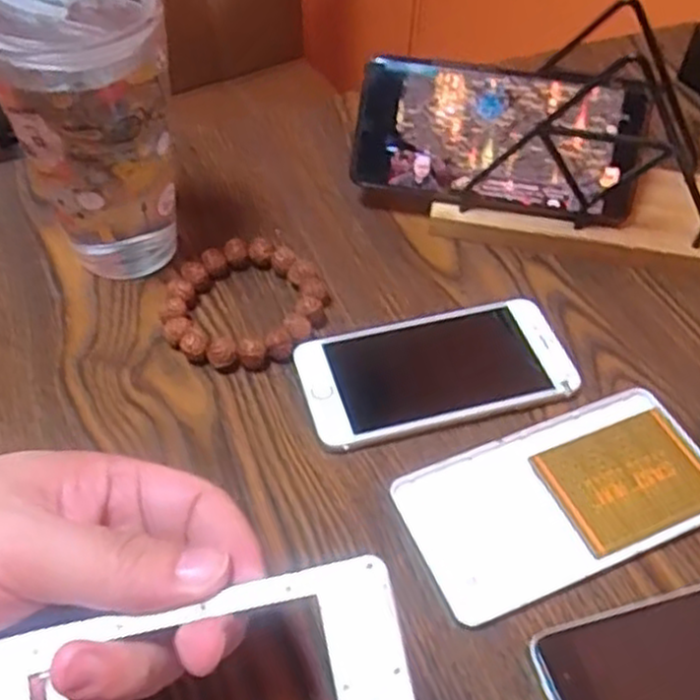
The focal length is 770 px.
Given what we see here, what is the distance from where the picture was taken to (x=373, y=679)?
0.708 feet

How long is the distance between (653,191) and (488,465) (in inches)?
9.02

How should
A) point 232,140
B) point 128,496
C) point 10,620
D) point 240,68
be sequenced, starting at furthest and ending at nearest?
point 240,68 → point 232,140 → point 128,496 → point 10,620

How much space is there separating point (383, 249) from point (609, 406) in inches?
6.24

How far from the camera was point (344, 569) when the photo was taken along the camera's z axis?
0.735 ft

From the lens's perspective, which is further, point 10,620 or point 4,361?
point 4,361

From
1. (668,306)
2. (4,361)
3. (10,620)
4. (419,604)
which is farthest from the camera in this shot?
(668,306)

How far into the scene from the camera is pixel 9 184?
0.488 m

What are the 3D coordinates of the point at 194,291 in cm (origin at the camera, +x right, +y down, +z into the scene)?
(-8.5, -3.2, 42.0)

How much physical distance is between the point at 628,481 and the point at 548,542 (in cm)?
5.0

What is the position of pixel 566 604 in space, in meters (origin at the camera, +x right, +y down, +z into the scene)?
(0.090, 0.105, 0.322)

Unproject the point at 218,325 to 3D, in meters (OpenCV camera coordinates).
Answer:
(-0.073, -0.014, 0.426)

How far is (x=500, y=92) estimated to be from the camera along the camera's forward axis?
44.5cm

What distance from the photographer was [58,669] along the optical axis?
0.675 ft

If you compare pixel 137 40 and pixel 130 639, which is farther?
pixel 137 40

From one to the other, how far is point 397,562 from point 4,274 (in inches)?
10.96

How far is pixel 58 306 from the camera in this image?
0.422 meters

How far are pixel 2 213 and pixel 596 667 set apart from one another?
1.347 feet

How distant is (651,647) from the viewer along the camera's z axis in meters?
0.304

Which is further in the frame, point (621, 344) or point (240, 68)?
point (240, 68)

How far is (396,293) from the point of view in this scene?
1.422 ft

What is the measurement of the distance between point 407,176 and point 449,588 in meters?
0.244

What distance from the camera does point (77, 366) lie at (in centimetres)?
39.4
